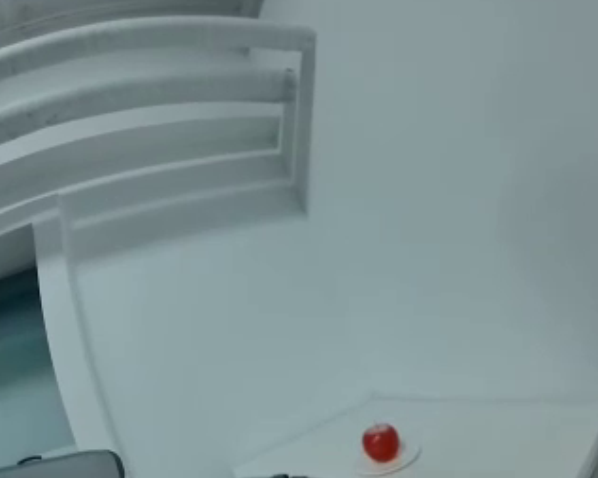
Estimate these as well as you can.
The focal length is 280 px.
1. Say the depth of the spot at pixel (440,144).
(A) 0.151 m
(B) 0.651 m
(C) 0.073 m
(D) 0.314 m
B
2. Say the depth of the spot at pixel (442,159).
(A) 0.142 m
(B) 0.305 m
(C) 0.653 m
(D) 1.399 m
C
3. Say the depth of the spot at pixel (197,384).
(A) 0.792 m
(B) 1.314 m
A
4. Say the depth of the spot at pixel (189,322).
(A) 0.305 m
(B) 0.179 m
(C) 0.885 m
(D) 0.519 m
C
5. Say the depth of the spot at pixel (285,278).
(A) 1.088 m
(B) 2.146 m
A
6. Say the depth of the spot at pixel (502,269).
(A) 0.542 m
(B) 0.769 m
A
